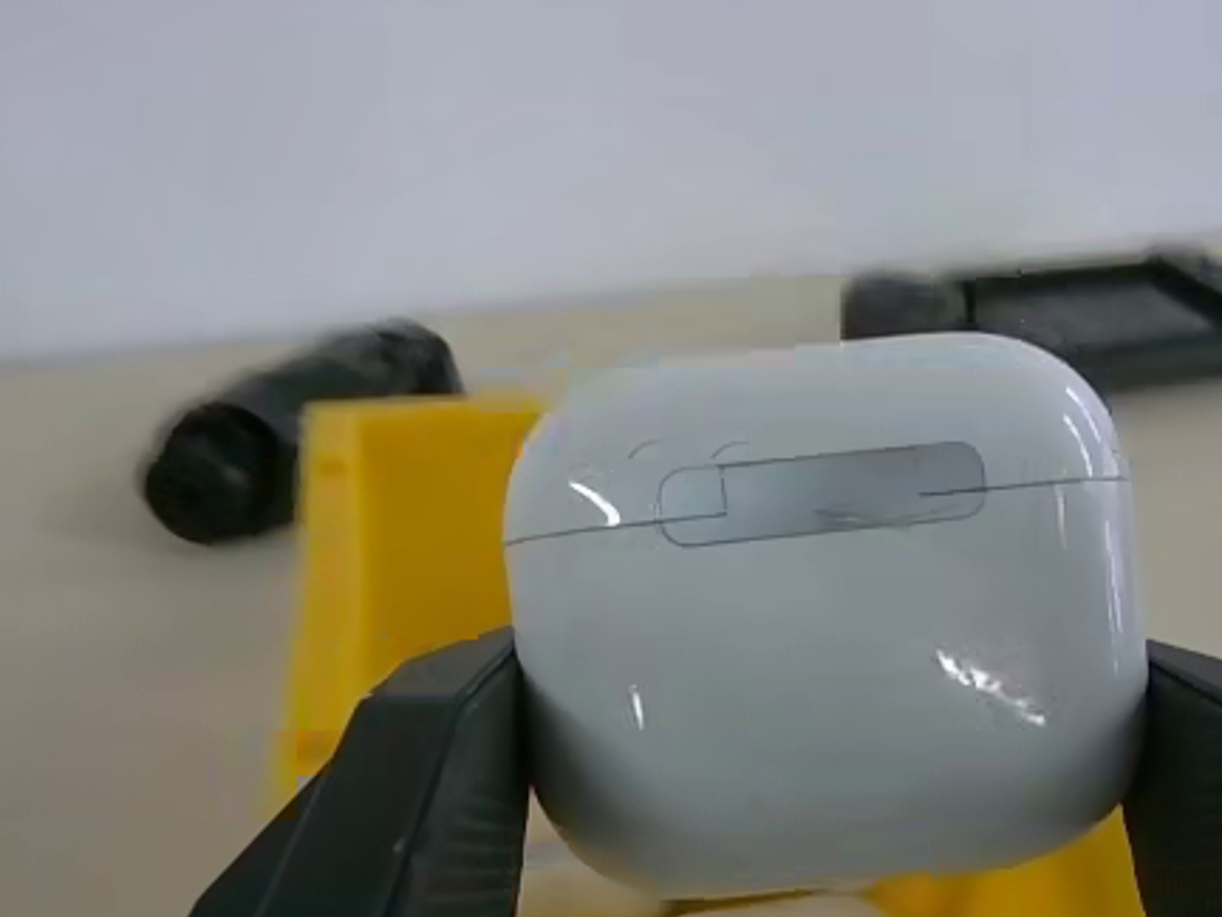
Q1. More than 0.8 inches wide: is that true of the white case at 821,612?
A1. Yes

